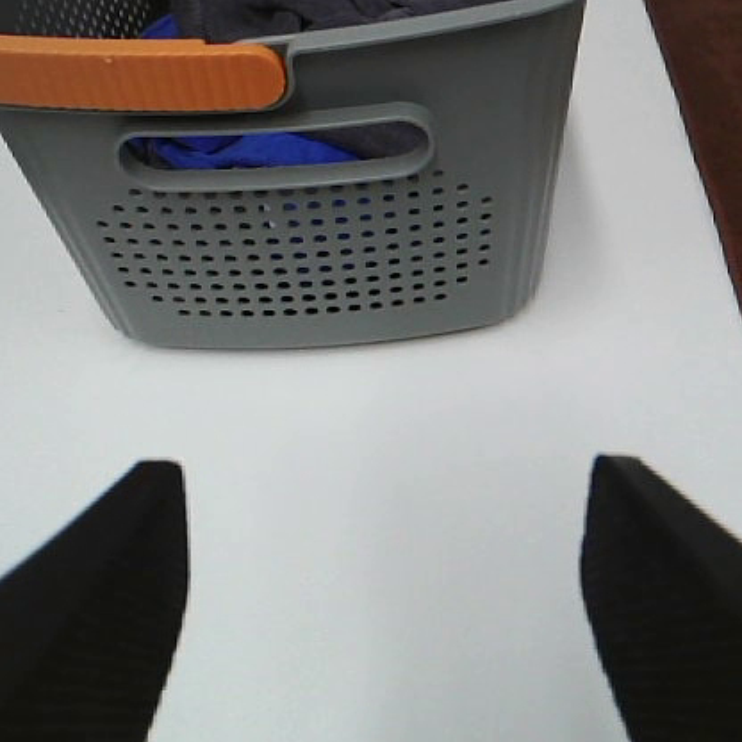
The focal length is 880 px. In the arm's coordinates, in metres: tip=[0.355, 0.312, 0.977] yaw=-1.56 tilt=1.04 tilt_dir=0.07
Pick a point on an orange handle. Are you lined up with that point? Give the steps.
Orange handle: at (82, 70)
Going straight down, the gripper lands: below the image
Gap right in the image ≈ -0.107 m
Gap up in the image ≈ 0.194 m
Image right, in the arm's axes = (cos(yaw), sin(yaw)) = (cos(-1.56), sin(-1.56)) = (0.011, -1.000)
Image up, in the arm's axes = (-sin(yaw), cos(yaw)) = (1.000, 0.011)
Move = gap right · image right + gap up · image up = -0.107 · (0.011, -1.000) + 0.194 · (1.000, 0.011) = (0.193, 0.109) m
Goal = tip + move = (0.355, 0.312) + (0.193, 0.109) = (0.548, 0.421) m
Length of the move = √(0.193² + 0.109²) = 0.222 m
Lined up (within 0.02 m)? 0.222 ≥ 0.02, so no
